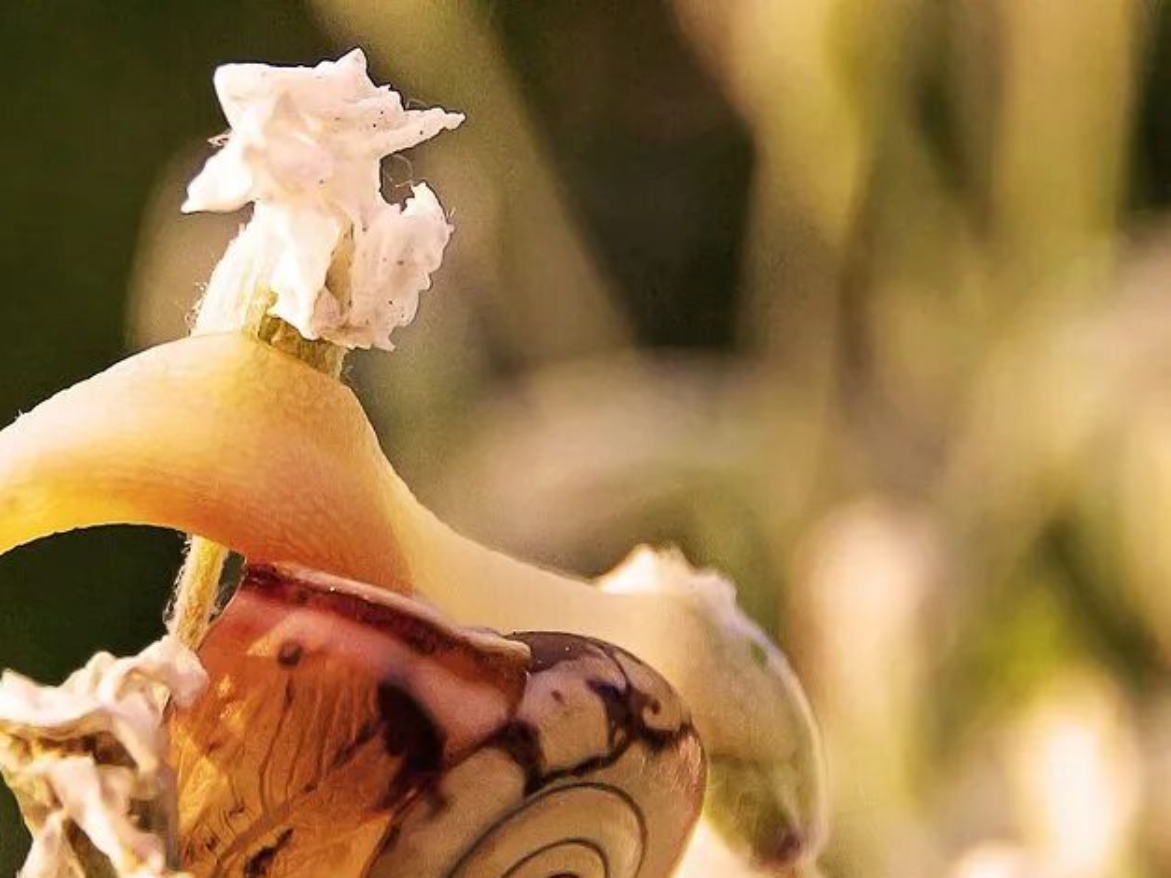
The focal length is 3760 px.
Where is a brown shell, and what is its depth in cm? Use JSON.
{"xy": [413, 819], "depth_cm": 9.1}
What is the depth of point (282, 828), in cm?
9.1
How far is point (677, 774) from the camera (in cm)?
9.4
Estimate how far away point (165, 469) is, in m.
0.091
